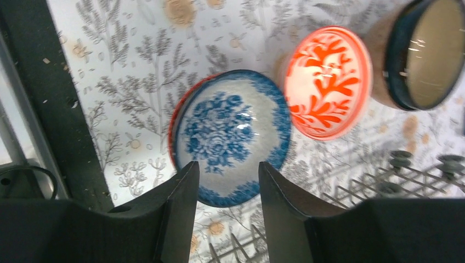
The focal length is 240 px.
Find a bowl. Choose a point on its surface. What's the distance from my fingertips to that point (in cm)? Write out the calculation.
Where the fingertips would meet: at (230, 163), depth ≈ 14.9 cm
Bowl: at (327, 87), depth ≈ 28.7 cm
Forward = object depth - fingertip depth = 28.7 - 14.9 = 13.8 cm
Right of the fingertips ≈ 11.6 cm
Down from the fingertips ≈ -7.6 cm
Straight-line distance = √(forward² + right² + down²) = √(13.8² + 11.6² + (-7.6)²) = 19.6 cm
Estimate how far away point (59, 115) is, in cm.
21.7
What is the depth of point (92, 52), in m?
0.21
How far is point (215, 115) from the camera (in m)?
0.23
